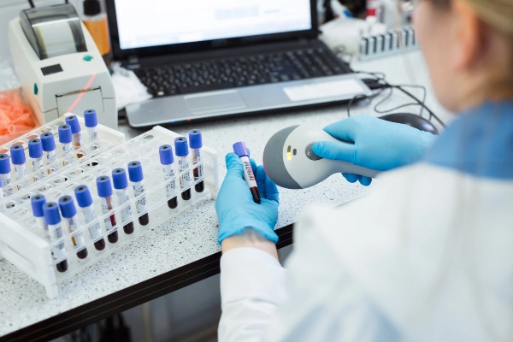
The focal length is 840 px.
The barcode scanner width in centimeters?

7.7

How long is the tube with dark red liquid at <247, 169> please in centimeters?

8.2

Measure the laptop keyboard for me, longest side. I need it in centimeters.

32.8

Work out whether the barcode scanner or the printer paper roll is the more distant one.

printer paper roll

